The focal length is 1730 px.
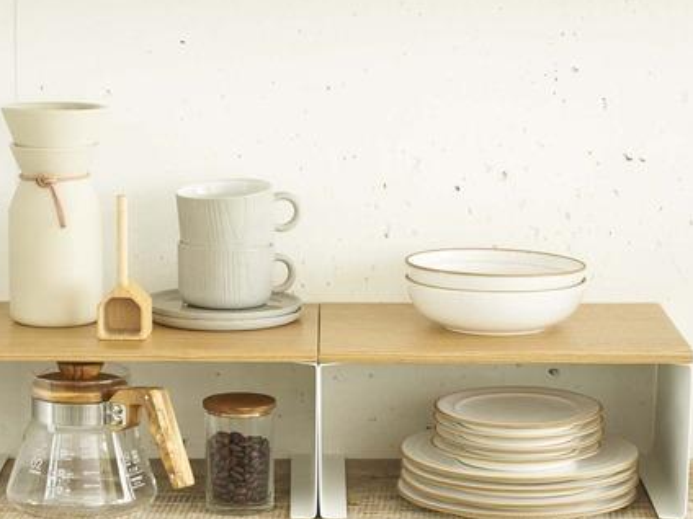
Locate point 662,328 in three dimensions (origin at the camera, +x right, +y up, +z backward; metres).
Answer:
(0.39, -0.09, -2.15)

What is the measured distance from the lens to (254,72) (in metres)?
2.24

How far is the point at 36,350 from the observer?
2.03 meters

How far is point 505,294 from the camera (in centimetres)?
206

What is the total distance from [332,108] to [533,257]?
324mm

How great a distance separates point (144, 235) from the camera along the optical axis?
2.28 m

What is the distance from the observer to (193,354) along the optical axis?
2017mm

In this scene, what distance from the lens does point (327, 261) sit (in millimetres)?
2291

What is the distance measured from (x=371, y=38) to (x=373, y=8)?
0.12 ft

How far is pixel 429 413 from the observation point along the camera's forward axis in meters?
2.33

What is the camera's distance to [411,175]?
7.44 ft

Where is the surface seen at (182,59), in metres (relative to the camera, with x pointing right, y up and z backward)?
(-0.21, 0.26, -2.23)

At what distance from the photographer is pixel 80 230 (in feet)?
6.97

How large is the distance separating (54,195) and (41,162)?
4cm

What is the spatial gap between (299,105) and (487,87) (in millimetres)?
245

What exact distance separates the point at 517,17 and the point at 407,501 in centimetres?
63

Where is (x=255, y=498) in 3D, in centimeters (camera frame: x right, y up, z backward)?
(-11, -29, -210)

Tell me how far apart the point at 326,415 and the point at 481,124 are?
443mm
